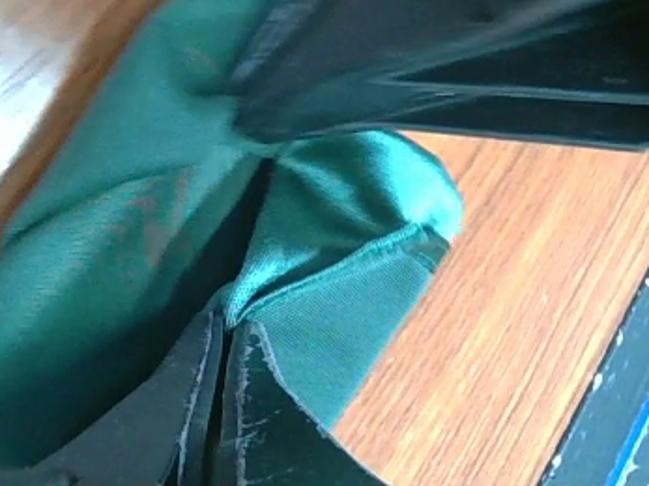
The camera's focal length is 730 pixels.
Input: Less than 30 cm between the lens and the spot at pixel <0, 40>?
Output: Yep
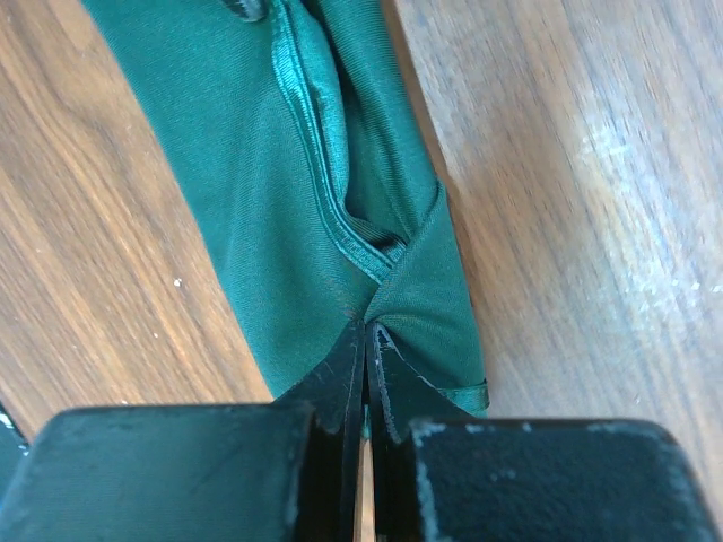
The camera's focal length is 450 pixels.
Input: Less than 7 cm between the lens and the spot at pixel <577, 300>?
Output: Nope
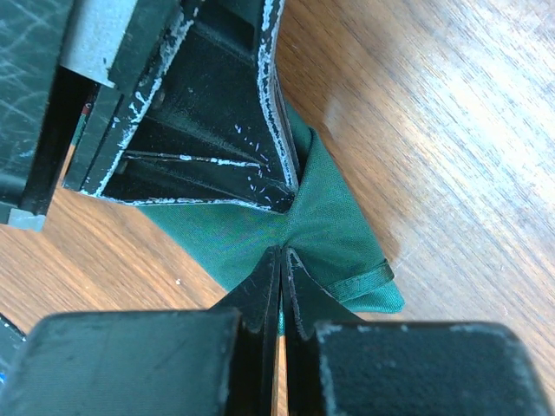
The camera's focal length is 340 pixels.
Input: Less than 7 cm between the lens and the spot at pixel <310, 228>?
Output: Nope
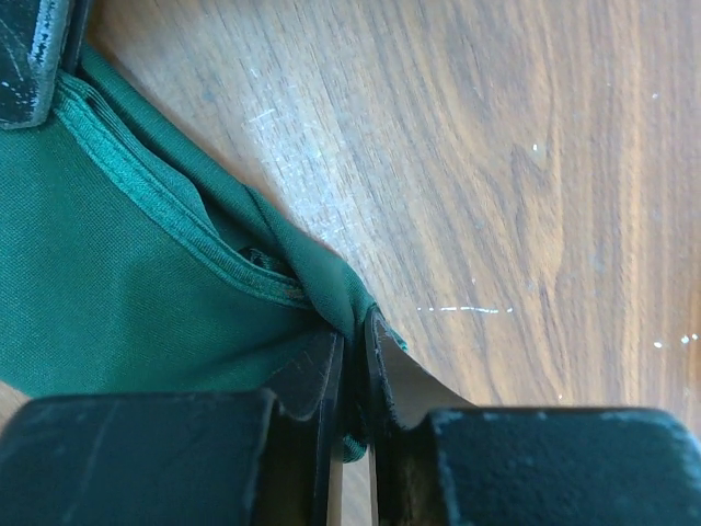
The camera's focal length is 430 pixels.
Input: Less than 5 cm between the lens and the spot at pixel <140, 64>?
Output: Nope
